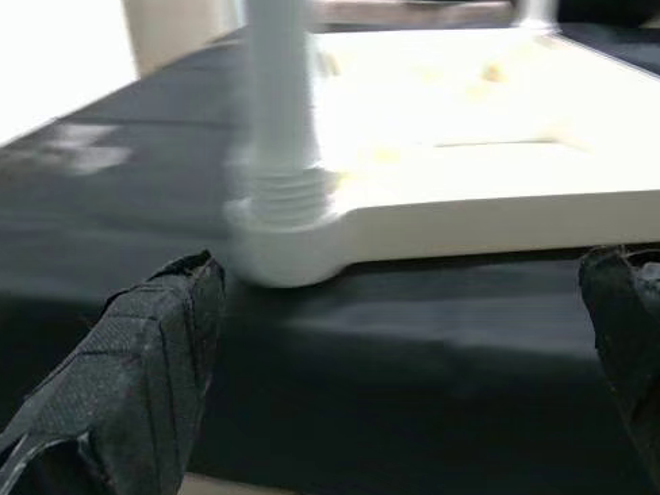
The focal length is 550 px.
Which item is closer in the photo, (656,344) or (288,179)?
(656,344)

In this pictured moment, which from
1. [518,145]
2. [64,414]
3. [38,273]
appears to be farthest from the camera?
[518,145]

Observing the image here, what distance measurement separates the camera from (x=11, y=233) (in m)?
0.34

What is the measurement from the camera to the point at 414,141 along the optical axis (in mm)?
414

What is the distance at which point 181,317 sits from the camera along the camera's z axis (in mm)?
85

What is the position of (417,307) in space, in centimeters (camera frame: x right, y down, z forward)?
(4.1, 2.9, 26.0)

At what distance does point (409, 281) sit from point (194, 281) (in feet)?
0.65

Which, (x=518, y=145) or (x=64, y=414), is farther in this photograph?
(x=518, y=145)

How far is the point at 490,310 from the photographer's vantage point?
256mm

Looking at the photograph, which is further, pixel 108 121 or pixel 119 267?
pixel 108 121

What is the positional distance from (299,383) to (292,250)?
59 mm

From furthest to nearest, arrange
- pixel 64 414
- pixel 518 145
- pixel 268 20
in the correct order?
pixel 518 145, pixel 268 20, pixel 64 414

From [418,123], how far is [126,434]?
1.330 ft

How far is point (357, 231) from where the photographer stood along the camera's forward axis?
27.3 centimetres

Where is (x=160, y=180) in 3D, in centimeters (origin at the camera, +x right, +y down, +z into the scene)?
(-12.6, -5.0, 40.7)

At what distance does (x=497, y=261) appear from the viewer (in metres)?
0.29

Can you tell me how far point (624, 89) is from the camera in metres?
0.46

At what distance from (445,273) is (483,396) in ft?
0.24

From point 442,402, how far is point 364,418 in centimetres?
3.6

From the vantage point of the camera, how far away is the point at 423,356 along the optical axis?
23.5cm

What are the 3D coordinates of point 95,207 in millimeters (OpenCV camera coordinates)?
(-157, -27, 371)

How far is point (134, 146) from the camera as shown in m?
0.47

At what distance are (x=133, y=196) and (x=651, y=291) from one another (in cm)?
35.8
